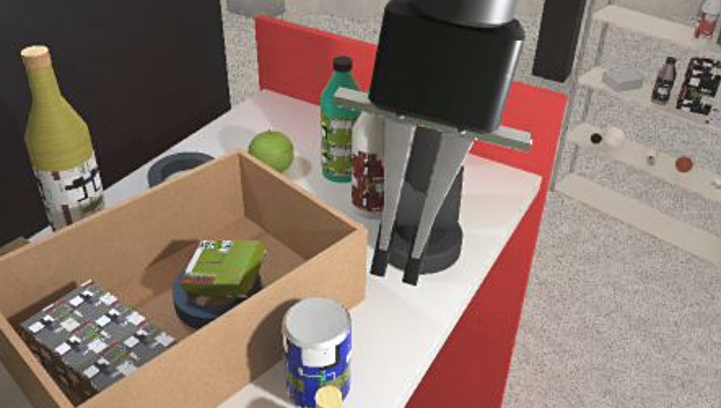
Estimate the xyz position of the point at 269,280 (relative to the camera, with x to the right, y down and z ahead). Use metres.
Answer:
(-0.124, 0.103, 0.931)

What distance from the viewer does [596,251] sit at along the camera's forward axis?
2.34 m

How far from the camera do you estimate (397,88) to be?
350mm

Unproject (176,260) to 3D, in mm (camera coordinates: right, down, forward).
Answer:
(-258, 79, 959)

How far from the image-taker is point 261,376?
0.81 meters

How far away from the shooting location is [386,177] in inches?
15.23

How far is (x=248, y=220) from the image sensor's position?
40.69 inches

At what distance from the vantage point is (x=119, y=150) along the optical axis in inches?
49.01

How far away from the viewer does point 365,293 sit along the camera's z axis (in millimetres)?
904

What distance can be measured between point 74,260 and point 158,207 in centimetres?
12.3

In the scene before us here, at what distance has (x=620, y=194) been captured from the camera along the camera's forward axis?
2593 mm

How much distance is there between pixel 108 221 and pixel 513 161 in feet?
2.17

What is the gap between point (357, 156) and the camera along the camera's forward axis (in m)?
0.99

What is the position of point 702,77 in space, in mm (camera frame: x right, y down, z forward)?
(1081, -401, 2081)
